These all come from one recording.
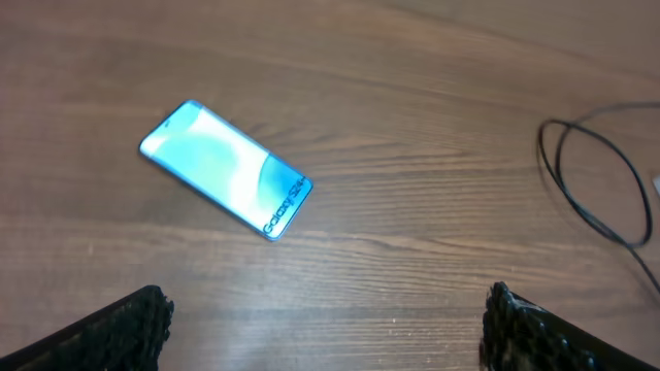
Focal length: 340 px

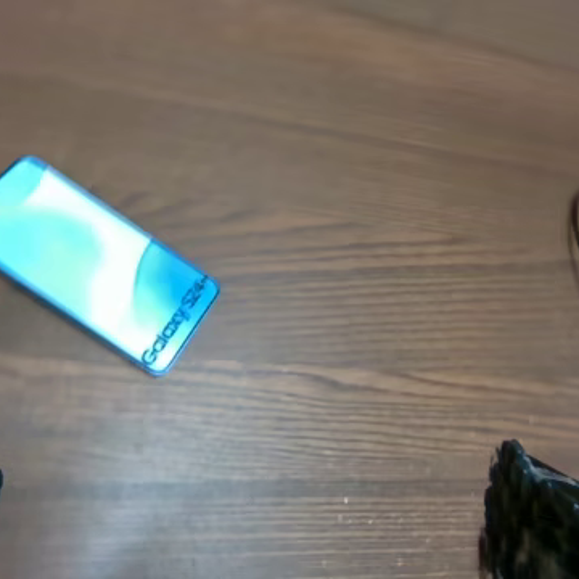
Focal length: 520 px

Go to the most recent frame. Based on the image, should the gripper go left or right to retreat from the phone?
right
